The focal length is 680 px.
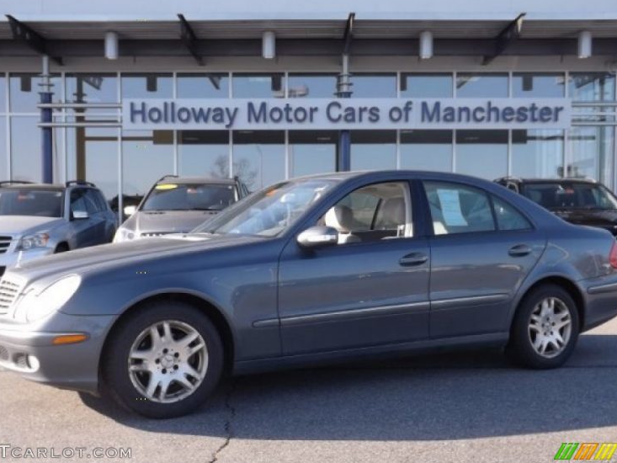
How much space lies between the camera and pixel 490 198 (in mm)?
5394

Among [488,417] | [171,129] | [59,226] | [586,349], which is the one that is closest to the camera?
[488,417]

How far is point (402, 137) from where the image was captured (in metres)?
17.7

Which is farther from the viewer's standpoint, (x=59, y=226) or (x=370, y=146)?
(x=370, y=146)

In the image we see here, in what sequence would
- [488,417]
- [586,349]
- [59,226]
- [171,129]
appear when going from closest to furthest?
[488,417] → [586,349] → [59,226] → [171,129]

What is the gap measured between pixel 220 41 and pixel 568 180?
878 centimetres

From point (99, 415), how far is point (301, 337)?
1.38 metres

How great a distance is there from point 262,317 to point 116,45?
41.0ft

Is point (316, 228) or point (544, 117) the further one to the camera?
point (544, 117)

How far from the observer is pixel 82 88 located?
57.9ft

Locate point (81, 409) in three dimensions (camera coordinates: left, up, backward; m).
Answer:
(1.49, -1.17, -4.43)

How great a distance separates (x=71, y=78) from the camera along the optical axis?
1758 cm

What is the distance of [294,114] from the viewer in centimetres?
1548

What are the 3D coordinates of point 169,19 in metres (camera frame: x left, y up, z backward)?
(2.94, 4.48, -14.26)

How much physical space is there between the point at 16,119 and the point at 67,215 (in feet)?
29.0

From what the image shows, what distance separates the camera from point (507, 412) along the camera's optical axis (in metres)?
4.38

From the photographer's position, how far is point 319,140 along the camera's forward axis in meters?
17.7

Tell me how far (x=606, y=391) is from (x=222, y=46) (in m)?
13.1

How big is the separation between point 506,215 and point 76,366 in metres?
3.38

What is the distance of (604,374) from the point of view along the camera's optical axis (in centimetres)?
530

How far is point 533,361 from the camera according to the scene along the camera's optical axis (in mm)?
5321

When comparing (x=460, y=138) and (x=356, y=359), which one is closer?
(x=356, y=359)

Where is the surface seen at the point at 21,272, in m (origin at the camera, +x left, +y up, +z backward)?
(1.91, -0.27, -4.49)
